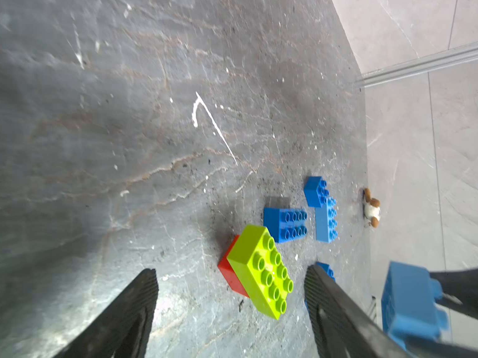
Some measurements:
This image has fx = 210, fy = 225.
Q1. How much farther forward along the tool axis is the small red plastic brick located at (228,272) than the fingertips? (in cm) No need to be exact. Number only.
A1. 5

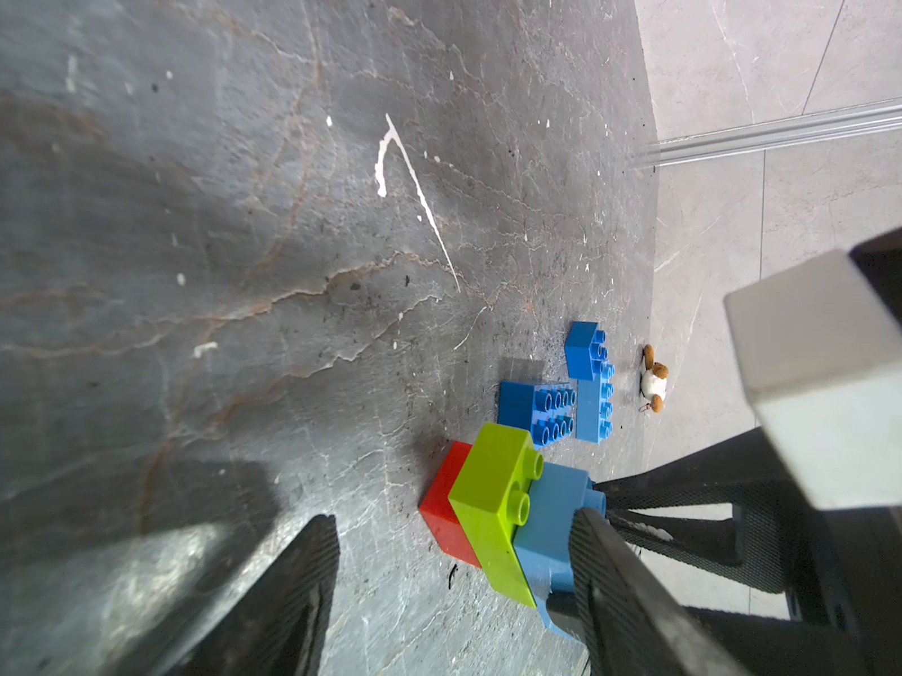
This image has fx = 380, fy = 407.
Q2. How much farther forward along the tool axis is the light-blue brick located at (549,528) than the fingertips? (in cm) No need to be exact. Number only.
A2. 2

